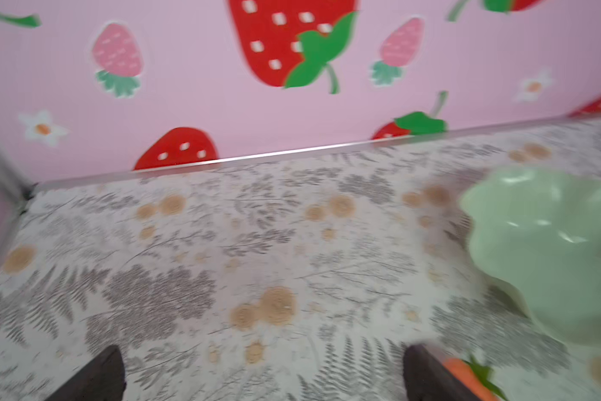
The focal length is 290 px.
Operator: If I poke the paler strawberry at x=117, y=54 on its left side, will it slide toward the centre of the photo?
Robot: Yes.
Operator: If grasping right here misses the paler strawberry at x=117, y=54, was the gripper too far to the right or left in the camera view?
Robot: Right.
